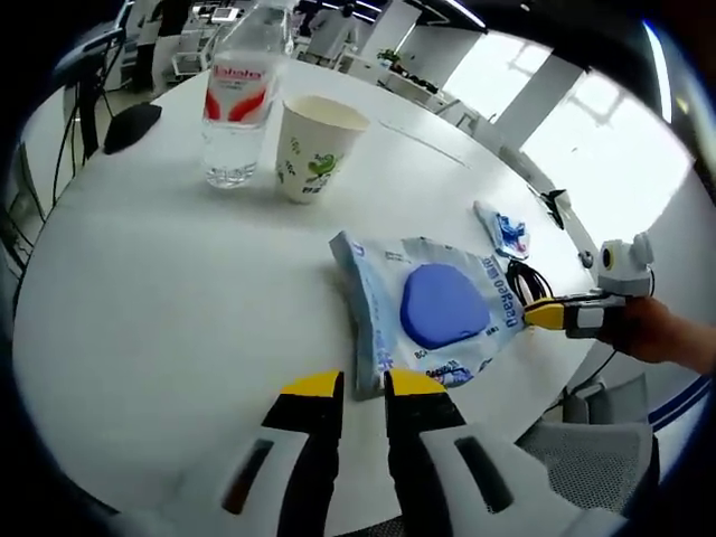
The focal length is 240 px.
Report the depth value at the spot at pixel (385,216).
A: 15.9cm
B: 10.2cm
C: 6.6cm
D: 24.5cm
D: 24.5cm
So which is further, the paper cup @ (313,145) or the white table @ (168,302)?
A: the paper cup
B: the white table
A: the paper cup
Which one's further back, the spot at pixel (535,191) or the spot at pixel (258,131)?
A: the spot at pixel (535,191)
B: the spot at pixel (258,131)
A: the spot at pixel (535,191)
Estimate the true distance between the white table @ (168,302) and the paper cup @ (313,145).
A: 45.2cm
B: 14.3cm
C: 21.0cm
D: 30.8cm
B: 14.3cm
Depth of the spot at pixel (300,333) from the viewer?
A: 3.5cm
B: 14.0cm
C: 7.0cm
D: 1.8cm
B: 14.0cm
